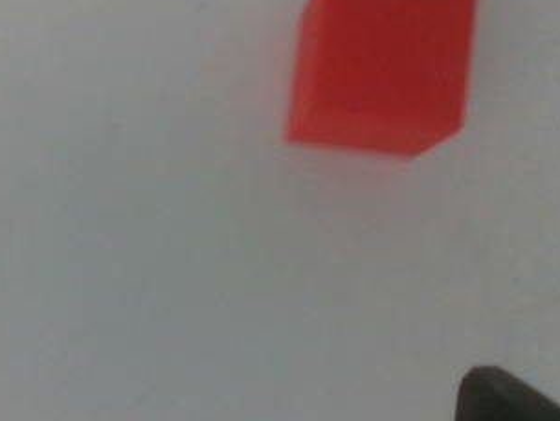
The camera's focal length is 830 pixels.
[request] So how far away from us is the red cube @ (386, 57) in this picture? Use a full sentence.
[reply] The picture puts the red cube @ (386, 57) at a depth of 26.7 centimeters.
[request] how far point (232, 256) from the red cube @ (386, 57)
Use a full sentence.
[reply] A straight line from point (232, 256) to the red cube @ (386, 57) would be 9.0 centimeters long.
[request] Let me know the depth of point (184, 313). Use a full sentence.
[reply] The scene depth at point (184, 313) is 30.0 centimeters.
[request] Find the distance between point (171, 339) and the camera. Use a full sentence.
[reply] Point (171, 339) sits 29.9 centimeters from the camera.
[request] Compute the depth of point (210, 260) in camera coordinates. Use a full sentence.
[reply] Point (210, 260) has a depth from the camera of 30.4 centimeters.
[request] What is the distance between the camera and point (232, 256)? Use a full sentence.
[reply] Point (232, 256) is at a depth of 30.5 centimeters.
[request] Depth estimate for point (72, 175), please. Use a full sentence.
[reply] The range from the camera to point (72, 175) is 30.0 centimeters.
